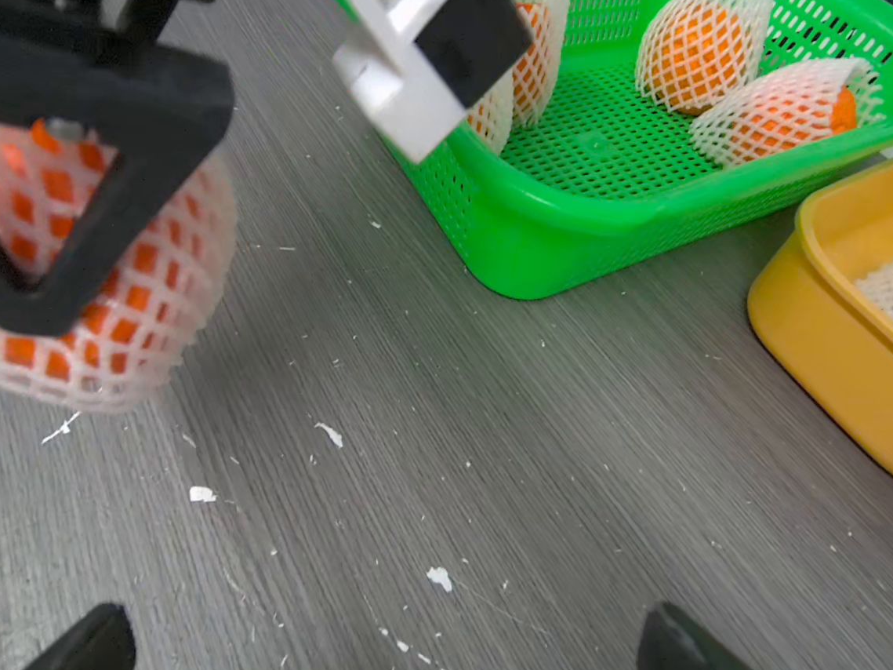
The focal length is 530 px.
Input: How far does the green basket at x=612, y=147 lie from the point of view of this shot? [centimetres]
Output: Around 39.6 centimetres.
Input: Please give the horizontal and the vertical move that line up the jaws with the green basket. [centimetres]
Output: Correction is 16.1 centimetres to the right and 2.4 centimetres up.
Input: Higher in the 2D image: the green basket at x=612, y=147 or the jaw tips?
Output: In the 2D image, the green basket at x=612, y=147 appears higher than the jaw tips.
